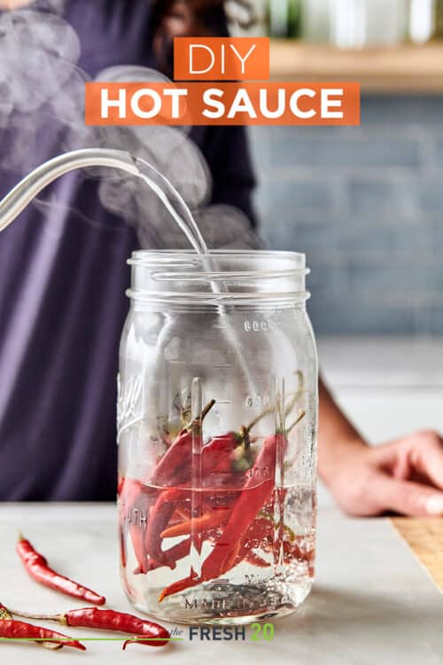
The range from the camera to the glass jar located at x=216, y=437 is 27.3 inches.
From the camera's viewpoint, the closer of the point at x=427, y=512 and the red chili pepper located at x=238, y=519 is the red chili pepper located at x=238, y=519.
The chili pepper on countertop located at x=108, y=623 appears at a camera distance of 27.0 inches.
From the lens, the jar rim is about 27.2 inches away.
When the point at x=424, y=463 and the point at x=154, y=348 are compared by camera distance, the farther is the point at x=424, y=463.
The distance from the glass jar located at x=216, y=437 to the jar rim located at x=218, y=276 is 3.0 inches.
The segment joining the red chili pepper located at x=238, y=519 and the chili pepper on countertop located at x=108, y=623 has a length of 3.1 inches.
